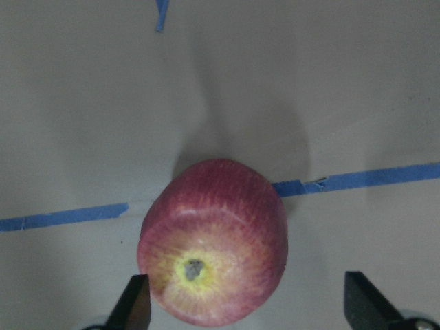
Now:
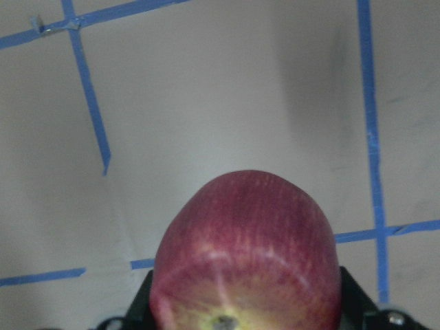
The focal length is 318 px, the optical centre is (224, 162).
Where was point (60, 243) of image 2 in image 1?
[81, 162]
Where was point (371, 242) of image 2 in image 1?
out of view
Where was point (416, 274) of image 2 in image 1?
out of view
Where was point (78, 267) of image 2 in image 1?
[113, 204]
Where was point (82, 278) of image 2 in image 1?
[121, 219]
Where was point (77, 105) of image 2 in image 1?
out of view
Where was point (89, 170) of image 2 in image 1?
[129, 21]
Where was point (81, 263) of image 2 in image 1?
[118, 197]
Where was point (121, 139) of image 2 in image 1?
out of view
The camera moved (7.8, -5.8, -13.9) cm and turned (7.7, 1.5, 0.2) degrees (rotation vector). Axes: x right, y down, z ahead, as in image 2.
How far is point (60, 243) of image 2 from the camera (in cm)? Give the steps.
In image 1: (81, 162)
Lens distortion: small
Without the rotation = (81, 162) rotated by (-7.7, -1.5, -0.2) degrees = (70, 206)
Shift in y = 206 - 243 = -37 px
Pixels from centre = 206 - 162 = 44 px
Depth = (focal length · move down - pixels from centre · move ahead) / shift = (318 · (-5.8) - 44 · (-13.9)) / (-37) = (-1844.4 - (-611.6)) / (-37) = -1232.8 / (-37) = 33.3 cm
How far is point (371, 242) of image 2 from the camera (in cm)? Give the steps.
In image 1: out of view, so can't triangulate
Estimated depth ≈ 29.8 cm
